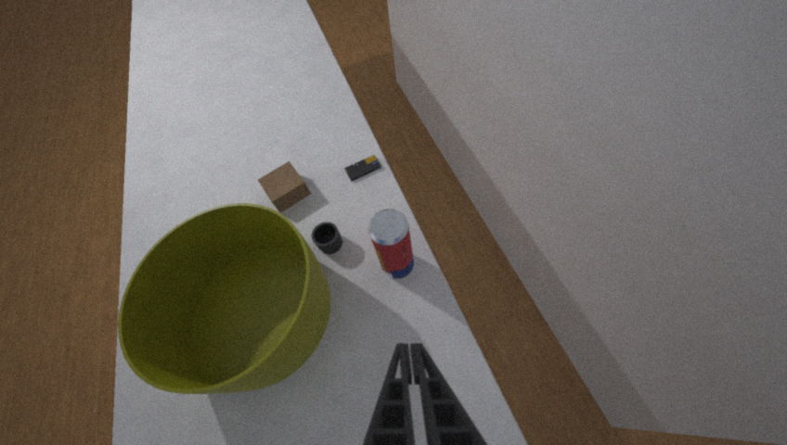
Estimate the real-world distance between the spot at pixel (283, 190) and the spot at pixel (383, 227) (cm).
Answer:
25.8
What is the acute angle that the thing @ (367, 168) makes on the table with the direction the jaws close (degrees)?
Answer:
25
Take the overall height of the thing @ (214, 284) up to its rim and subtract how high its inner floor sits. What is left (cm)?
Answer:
12.6
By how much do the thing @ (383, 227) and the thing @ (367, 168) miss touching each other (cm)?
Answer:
16.6
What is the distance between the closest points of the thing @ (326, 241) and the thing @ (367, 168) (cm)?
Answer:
10.9
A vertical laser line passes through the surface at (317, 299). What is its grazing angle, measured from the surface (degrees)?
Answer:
3
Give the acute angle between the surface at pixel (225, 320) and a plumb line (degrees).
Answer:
90
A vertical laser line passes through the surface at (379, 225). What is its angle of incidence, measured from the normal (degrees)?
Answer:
0
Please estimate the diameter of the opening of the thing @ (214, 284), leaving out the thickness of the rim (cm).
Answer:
23.6
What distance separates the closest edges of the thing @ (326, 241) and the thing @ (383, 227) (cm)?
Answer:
7.6
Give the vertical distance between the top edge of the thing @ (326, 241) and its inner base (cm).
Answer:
3.2
